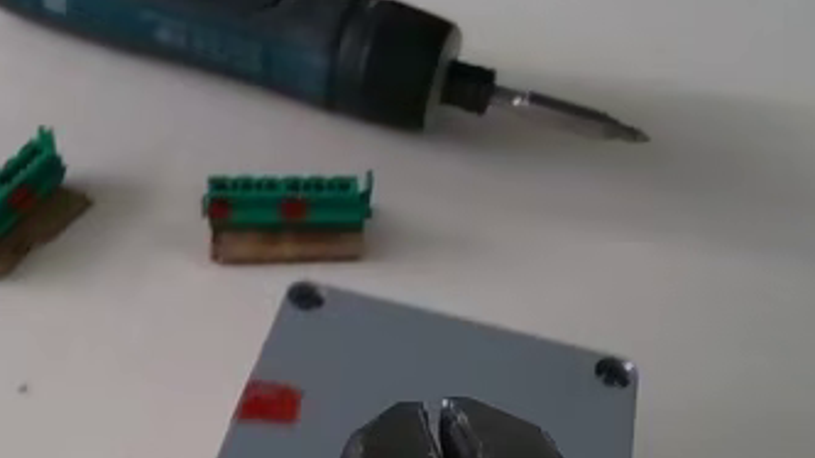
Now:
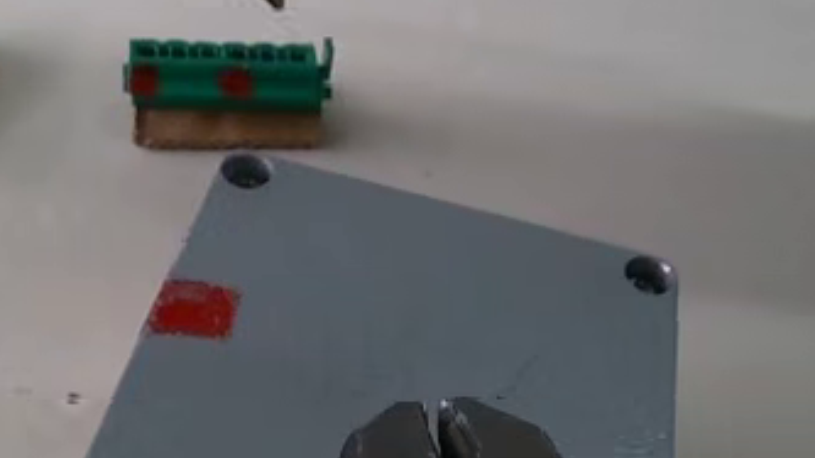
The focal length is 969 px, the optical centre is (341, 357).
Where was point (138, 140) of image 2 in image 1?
[214, 258]
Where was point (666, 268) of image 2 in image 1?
[629, 366]
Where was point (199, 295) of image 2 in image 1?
[273, 392]
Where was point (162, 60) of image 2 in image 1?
[234, 193]
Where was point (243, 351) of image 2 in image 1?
[306, 434]
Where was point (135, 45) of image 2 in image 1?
[212, 181]
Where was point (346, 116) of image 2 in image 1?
[382, 232]
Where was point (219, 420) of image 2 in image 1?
out of view
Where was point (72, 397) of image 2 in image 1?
out of view
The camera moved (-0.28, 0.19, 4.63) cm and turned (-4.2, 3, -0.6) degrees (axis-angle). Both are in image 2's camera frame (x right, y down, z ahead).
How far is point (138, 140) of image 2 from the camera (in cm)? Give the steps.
Same point in image 1: (214, 258)
Lens distortion: small
With the camera's turn undone = (214, 258) rotated by (4.2, -3, 0.6) degrees = (162, 183)
Shift in y = 183 - 140 = 43 px
Pixels from centre = 183 - 357 = -174 px
Depth = (focal length × move down - pixels from centre × move ahead) / shift = (969 × 0.19 - (-174) × 4.63) / 43 = (184.11 - (-805.62)) / 43 = 989.73 / 43 = 23.0 cm
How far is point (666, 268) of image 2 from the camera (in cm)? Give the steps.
Same point in image 1: (629, 366)
Lens distortion: small
With the camera's turn undone = (629, 366) rotated by (4.2, -3, 0.6) degrees = (575, 298)
Shift in x = 575 - 666 = -91 px
Pixels from centre = 575 - 341 = 234 px
Depth = (focal length × move right - pixels from centre × move ahead) / shift = (969 × (-0.28) - 234 × 4.63) / (-91) = (-271.32 - 1083.42) / (-91) = -1354.74 / (-91) = 14.9 cm
